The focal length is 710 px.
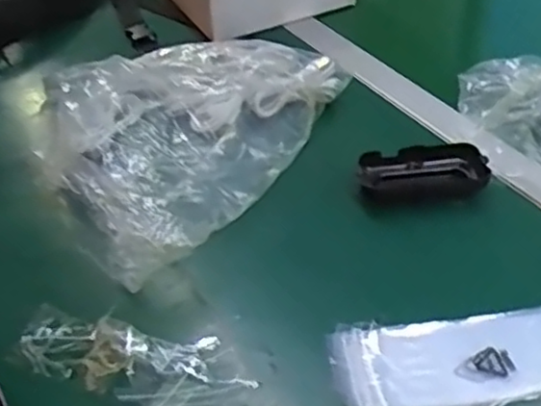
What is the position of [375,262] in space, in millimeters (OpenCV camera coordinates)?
(97, 54, 651)

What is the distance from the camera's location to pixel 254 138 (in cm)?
67.7

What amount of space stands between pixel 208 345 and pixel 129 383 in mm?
70

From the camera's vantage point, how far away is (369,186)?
1.999 feet

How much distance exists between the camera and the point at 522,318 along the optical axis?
0.521m

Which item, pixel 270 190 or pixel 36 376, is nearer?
pixel 36 376

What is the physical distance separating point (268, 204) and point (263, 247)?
3.9 cm

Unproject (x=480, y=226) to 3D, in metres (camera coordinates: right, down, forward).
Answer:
(0.186, 0.021, 0.630)

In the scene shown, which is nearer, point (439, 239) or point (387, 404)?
point (387, 404)

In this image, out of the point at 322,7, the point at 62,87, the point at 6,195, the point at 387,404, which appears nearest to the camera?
the point at 387,404

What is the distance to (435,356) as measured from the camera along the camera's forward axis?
1.651 feet

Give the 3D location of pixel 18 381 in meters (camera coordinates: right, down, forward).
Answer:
(-0.182, 0.129, 0.511)

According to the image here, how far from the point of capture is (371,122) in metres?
0.654

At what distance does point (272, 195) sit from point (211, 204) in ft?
0.179

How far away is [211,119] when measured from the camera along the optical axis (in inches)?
28.15

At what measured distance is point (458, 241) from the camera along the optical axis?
64.1 cm

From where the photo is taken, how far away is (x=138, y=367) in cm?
48.8

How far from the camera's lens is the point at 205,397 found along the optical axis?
482 millimetres

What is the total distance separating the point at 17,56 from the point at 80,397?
573 millimetres

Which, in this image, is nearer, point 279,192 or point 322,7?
point 279,192

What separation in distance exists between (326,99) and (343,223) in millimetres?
145

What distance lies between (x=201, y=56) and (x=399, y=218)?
0.240 meters

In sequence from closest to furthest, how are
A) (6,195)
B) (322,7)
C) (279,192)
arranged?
1. (279,192)
2. (6,195)
3. (322,7)
